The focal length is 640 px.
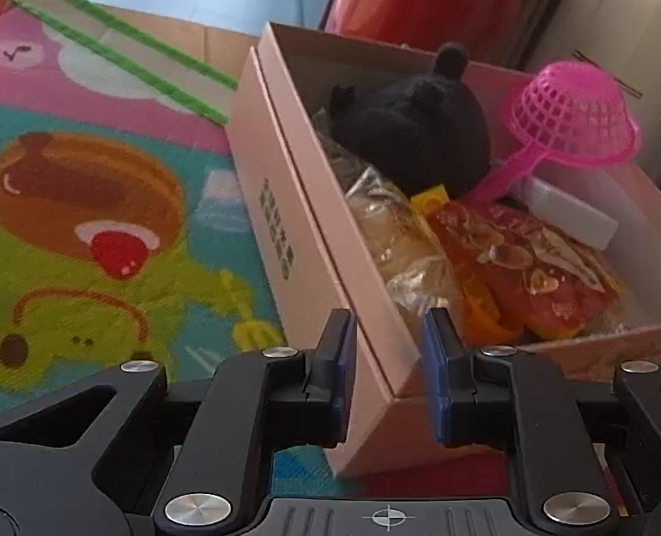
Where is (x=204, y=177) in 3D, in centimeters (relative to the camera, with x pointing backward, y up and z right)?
(-30.6, 4.2, -6.1)

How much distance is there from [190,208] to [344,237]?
0.342 ft

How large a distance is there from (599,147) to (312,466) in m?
0.22

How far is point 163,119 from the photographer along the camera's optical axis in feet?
1.07

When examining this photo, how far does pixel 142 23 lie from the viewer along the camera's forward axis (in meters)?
0.40

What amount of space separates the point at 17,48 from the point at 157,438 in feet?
1.04

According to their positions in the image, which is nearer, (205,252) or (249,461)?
(249,461)

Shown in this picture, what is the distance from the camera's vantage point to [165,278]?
0.832 feet

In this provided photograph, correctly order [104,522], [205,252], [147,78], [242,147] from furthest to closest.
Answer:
[147,78], [242,147], [205,252], [104,522]

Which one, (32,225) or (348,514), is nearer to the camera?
(348,514)

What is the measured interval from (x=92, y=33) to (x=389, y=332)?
29.4 cm

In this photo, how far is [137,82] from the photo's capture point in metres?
0.34

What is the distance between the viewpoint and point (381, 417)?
0.615ft

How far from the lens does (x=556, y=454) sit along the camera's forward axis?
2.87 inches

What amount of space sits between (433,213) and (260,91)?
97 mm

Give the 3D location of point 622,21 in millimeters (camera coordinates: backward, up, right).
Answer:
(-900, 386, 469)

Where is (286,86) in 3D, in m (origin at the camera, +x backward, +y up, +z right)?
(-0.259, 0.075, -0.019)

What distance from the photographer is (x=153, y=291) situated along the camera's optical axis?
247mm

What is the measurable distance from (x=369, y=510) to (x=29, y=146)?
26.7 cm

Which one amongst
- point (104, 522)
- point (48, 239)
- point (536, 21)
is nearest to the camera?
point (104, 522)

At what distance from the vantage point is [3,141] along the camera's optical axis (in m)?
0.27

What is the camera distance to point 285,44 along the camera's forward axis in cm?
29.7

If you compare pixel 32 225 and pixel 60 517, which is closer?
pixel 60 517
